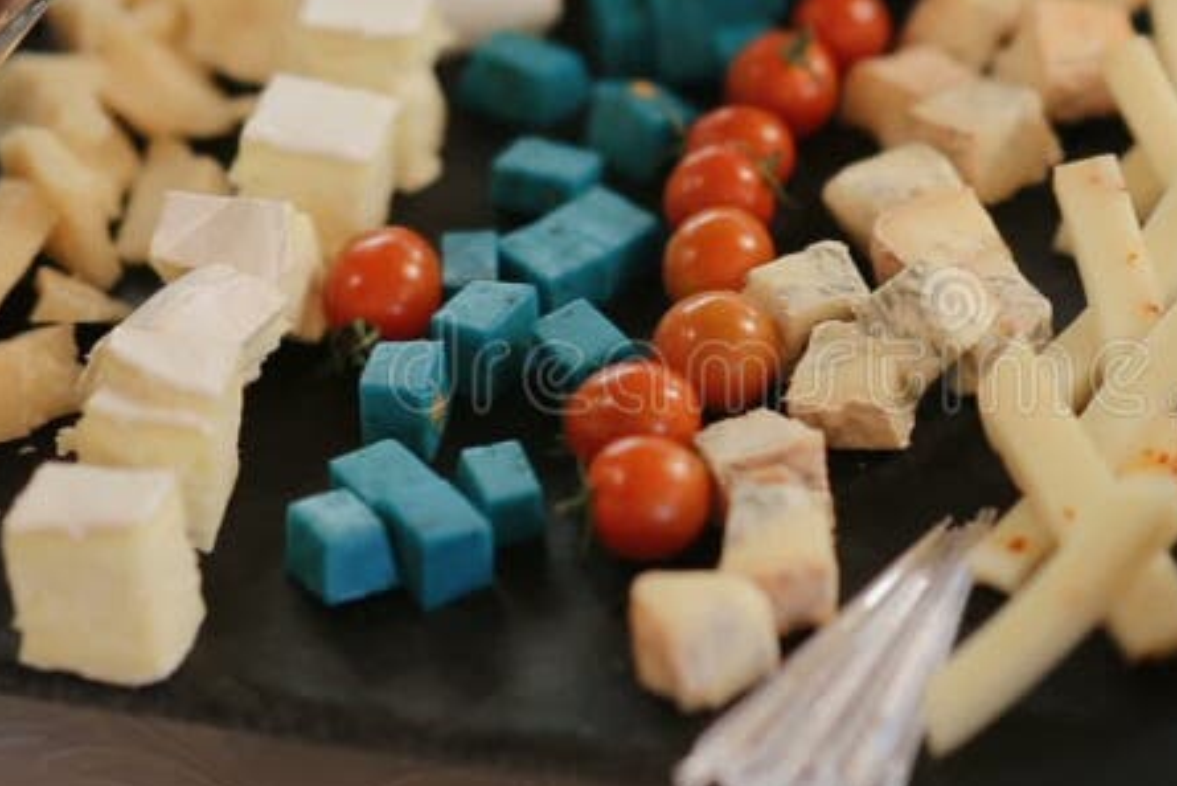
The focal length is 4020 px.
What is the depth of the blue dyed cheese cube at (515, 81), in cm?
88.6
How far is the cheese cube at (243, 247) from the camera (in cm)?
81.0
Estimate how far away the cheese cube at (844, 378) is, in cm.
77.6
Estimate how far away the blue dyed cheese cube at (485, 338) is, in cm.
79.7
